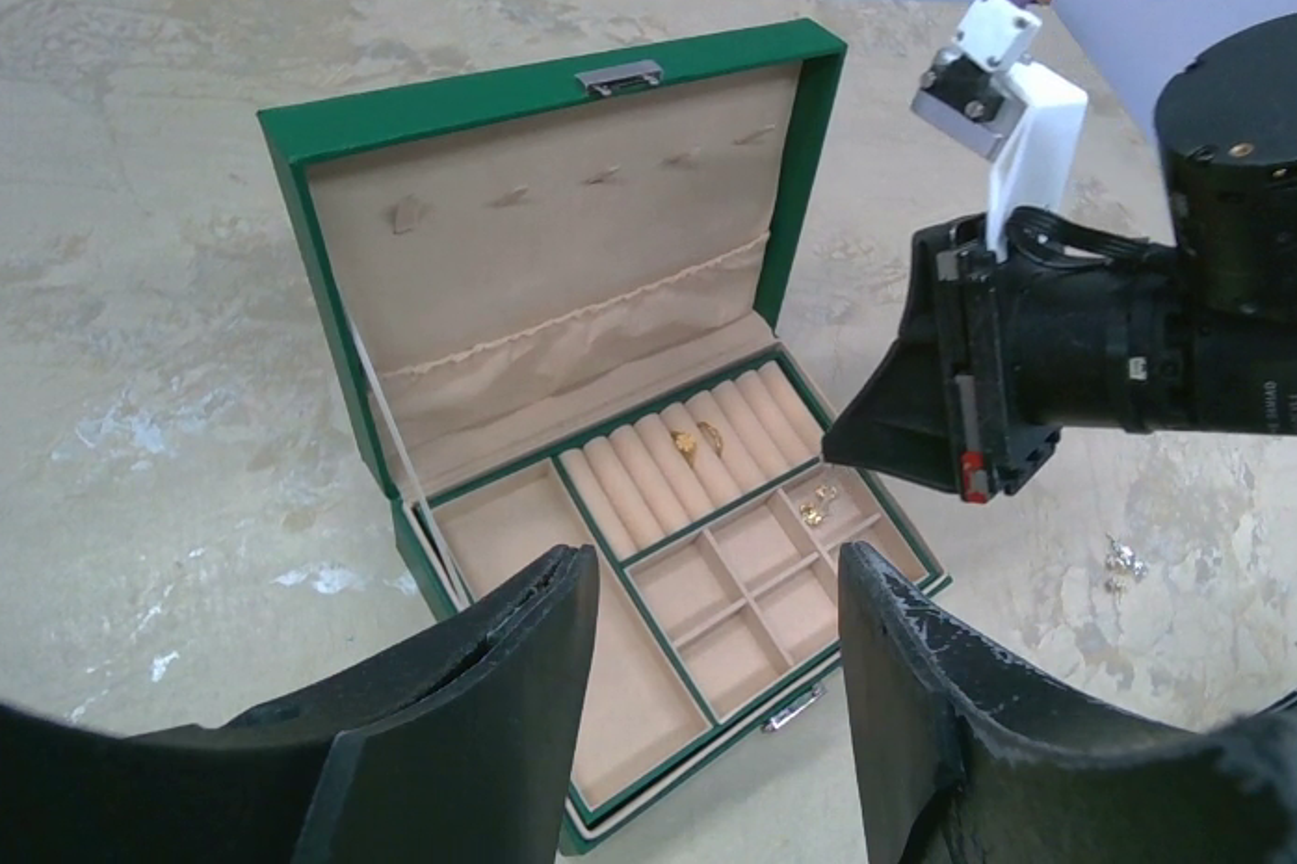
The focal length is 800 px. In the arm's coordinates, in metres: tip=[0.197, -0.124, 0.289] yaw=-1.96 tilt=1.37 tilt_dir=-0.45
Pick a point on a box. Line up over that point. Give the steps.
Box: at (545, 209)
Spot straight below the gripper: (556, 763)
Offset right in the picture ≈ -0.045 m
Offset up in the picture ≈ 0.181 m
Picture right, in the arm's axes = (cos(yaw), sin(yaw)) = (cos(-1.96), sin(-1.96)) = (-0.379, -0.925)
Picture up, in the arm's axes = (-sin(yaw), cos(yaw)) = (0.925, -0.379)
Move = offset right × picture right + offset up × picture up = -0.045 × (-0.379, -0.925) + 0.181 × (0.925, -0.379) = (0.184, -0.027) m
New position = tip + move = (0.197, -0.124) + (0.184, -0.027) = (0.381, -0.151) m
Distance to move = √(0.184² + (-0.027)²) = 0.186 m
Lined up to begin with (within 0.02 m)? 0.186 ≥ 0.02, so no
